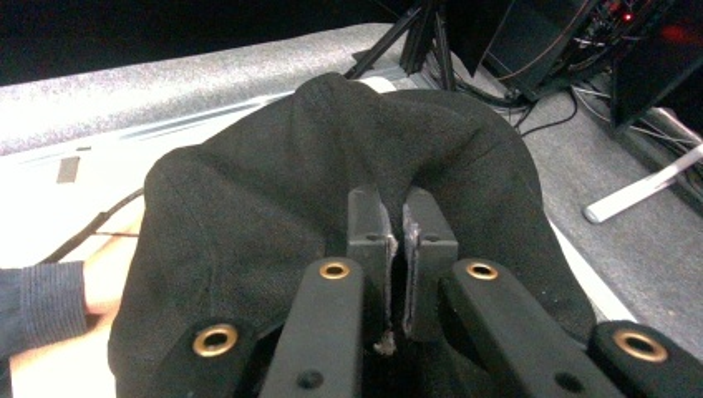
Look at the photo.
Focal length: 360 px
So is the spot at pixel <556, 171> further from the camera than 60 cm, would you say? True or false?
True.
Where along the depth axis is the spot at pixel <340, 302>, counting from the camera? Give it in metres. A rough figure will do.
0.06 m.
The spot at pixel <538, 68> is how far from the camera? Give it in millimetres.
1452 mm.
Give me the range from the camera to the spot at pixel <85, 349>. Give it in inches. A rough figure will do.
15 in.
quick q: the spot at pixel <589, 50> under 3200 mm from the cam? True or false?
True.
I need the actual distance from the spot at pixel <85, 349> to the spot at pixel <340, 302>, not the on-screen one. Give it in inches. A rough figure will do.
17 in.
